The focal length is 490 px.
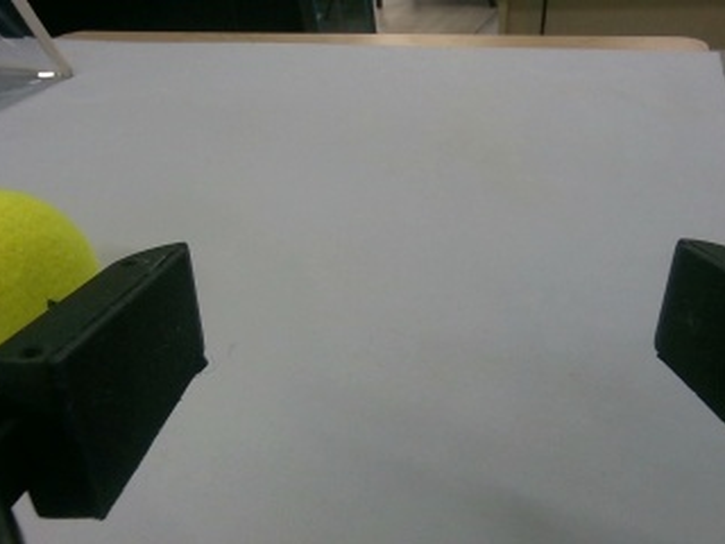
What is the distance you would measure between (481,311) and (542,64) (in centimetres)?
25.5

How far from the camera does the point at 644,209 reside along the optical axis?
0.683ft

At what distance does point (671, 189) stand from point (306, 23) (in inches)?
70.74

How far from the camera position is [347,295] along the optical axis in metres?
0.198

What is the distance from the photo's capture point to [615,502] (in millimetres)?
122

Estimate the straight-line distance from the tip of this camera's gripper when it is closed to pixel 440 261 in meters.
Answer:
0.095

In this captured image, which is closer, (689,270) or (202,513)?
(689,270)

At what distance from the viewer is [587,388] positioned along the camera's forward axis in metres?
0.148

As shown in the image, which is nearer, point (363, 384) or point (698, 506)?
point (698, 506)

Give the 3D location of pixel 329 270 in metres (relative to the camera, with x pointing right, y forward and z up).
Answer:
(-0.014, 0.211, 0.001)

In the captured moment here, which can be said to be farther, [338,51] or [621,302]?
[338,51]

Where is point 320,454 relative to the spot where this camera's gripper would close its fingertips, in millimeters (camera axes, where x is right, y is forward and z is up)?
(-28, 36, -48)

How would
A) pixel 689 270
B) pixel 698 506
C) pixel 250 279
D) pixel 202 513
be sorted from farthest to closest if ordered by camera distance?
1. pixel 250 279
2. pixel 202 513
3. pixel 698 506
4. pixel 689 270

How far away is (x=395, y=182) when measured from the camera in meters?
0.257

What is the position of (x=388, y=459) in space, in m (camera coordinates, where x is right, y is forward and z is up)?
(0.008, 0.143, -0.054)

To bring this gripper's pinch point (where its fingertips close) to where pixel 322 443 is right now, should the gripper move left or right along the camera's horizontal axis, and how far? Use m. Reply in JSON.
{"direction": "left", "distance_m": 0.028}

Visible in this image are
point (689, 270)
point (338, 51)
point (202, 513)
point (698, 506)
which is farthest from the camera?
point (338, 51)

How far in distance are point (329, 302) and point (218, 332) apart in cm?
4.4

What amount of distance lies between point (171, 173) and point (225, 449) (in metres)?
0.201

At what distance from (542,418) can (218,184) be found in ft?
0.706

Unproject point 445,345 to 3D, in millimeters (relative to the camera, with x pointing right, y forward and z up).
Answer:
(29, 171, -26)

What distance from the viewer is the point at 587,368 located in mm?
153

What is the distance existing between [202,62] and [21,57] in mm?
192

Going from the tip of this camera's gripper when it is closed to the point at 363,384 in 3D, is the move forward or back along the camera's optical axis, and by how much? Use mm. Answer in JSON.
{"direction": "forward", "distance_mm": 52}

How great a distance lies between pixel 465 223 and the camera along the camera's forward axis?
0.726 ft

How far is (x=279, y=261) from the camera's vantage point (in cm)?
22.1

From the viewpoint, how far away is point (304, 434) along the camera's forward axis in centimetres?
15.4
